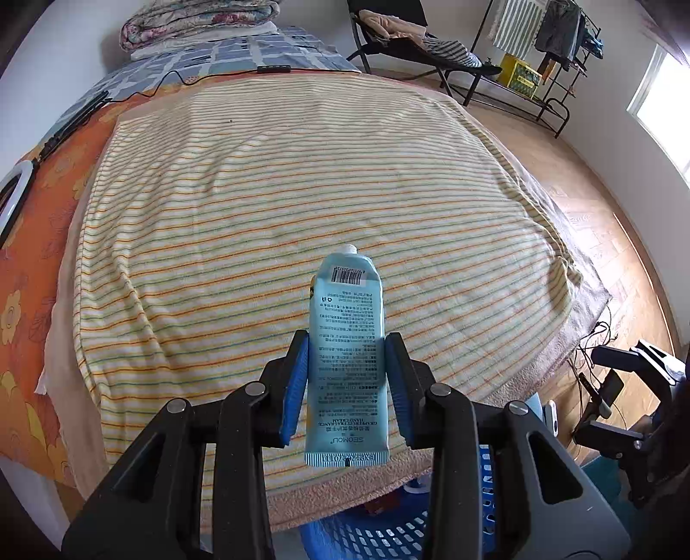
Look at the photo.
> What's the depth of the striped blanket at 302,181 in this frame in mm?
222 millimeters.
> I want the one farther from the camera, pixel 408,368 or the light-blue hand-cream tube at 347,362.
The light-blue hand-cream tube at 347,362.
> How distant is the striped blanket at 302,181 from the light-blue hand-cream tube at 347,362 in mm?
167 millimeters.
> Work out how far pixel 363,106 is from pixel 145,283. (Unit: mm)
345 millimeters.
> Give me the depth of pixel 322,182. (Unit: mm)
226 millimeters.
> how far away is pixel 145,283 from the camera in this shot
(Unit: mm)
146 millimeters.
> Which is the closer of the two, pixel 366,226 or pixel 164,314?
Pixel 164,314.
> Relative to the camera, is pixel 203,264 farther off than pixel 363,106? (yes/no)
No.
